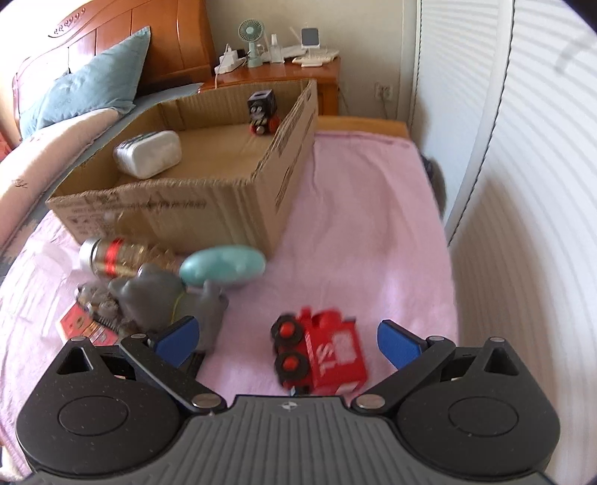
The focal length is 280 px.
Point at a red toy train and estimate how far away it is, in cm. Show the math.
Location: (320, 359)
Endpoints: (276, 356), (360, 346)
Span in the image = √((360 - 276)² + (356 - 346)²) = 85 px
True span ≈ 4.6 cm
Distance = focal length · true span / span in the image = 280 · 4.6 / 85 = 15.2 cm
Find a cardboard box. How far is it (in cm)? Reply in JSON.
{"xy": [233, 187], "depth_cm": 15.8}
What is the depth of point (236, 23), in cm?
84.6
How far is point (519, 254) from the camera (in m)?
0.298
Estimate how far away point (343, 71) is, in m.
1.000
